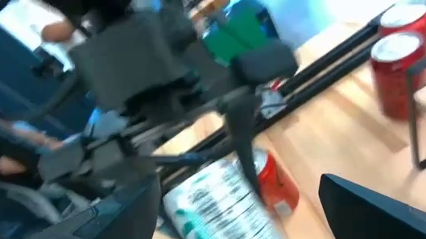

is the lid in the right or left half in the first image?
Right
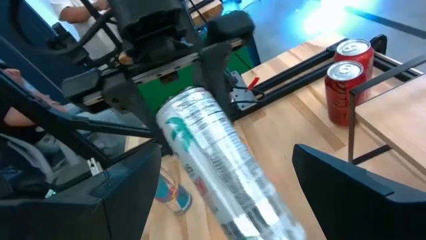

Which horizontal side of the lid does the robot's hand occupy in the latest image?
Left
